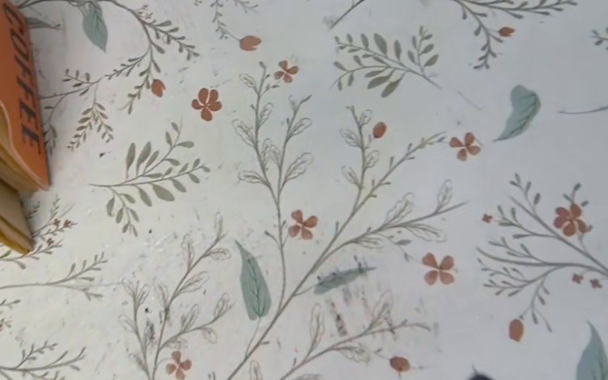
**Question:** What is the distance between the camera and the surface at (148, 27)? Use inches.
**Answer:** 10.8 inches

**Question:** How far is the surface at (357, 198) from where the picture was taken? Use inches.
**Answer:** 9.9 inches

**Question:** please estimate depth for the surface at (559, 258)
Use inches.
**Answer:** 9.5 inches

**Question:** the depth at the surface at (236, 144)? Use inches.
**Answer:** 10.2 inches

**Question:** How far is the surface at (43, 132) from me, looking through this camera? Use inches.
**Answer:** 10.6 inches

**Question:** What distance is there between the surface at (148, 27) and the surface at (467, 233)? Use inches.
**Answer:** 7.7 inches

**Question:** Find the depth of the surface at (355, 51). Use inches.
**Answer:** 10.3 inches

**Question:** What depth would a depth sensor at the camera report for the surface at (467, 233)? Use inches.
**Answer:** 9.6 inches

